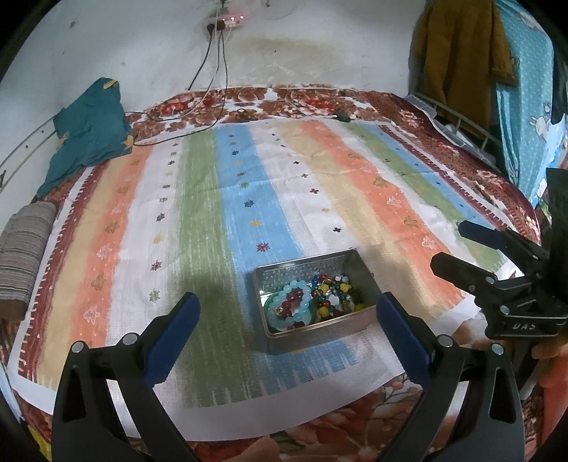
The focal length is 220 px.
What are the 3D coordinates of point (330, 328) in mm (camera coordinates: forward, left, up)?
(222, -47, -103)

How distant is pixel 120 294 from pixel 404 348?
0.377 metres

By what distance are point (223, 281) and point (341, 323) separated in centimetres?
18.1

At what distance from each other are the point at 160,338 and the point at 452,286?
0.443 meters

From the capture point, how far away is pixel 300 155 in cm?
58.8

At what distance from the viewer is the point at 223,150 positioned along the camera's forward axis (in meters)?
0.593

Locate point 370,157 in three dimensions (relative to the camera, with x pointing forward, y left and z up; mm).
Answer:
(631, -264, 247)

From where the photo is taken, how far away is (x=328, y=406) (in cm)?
18.7

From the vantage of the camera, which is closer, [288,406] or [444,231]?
[288,406]

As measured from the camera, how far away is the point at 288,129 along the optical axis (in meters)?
0.721

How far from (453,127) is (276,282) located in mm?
1326

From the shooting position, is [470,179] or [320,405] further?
[470,179]

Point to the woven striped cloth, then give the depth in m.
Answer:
(220, 199), 0.443 m

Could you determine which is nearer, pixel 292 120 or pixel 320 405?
pixel 320 405

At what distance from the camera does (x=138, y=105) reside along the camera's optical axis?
0.762 metres

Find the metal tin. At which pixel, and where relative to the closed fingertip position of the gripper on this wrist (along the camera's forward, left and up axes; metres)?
(350, 325), offset (0.105, -0.074, -0.073)

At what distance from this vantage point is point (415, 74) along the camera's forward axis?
956 mm

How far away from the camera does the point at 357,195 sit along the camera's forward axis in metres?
0.479

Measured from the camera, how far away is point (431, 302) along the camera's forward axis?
0.296 meters
